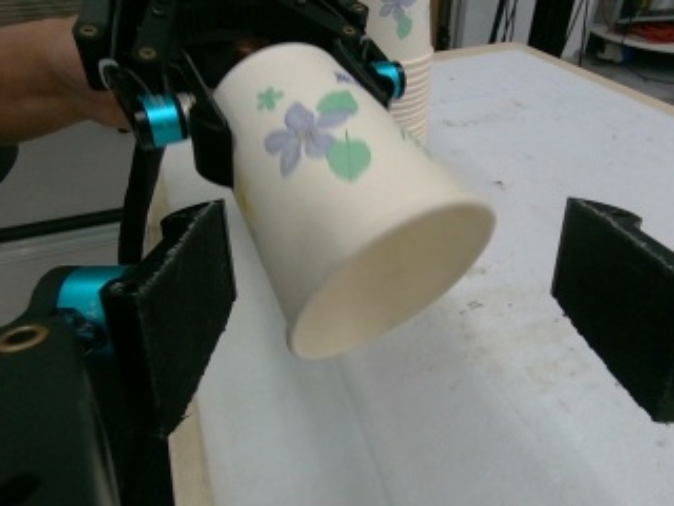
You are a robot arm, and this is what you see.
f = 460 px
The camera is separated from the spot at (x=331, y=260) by 10cm.
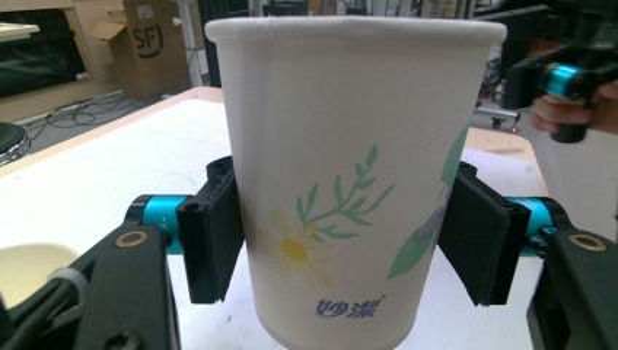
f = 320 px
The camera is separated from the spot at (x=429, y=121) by 6cm.
